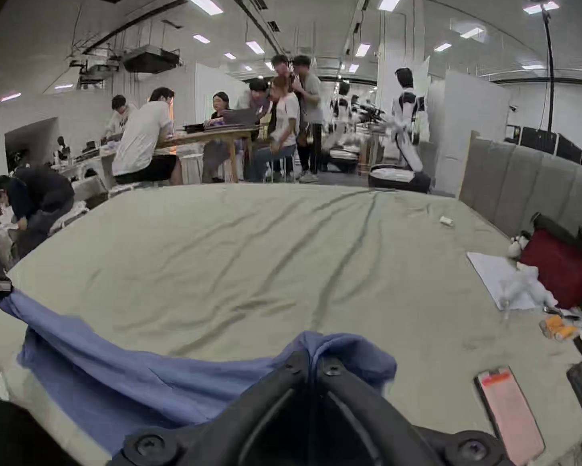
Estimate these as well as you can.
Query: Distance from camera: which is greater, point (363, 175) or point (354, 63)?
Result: The farther one is point (354, 63).
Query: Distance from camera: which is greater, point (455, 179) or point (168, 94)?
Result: The farther one is point (455, 179).
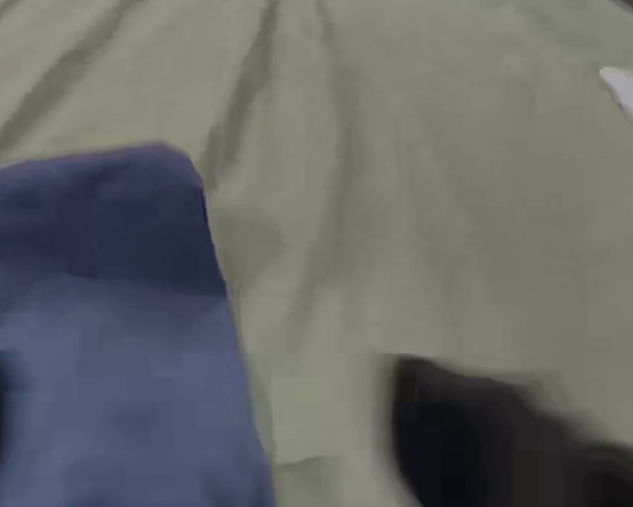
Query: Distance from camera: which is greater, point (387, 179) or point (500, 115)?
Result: The farther one is point (500, 115).
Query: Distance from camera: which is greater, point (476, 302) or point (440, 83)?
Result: The farther one is point (440, 83).
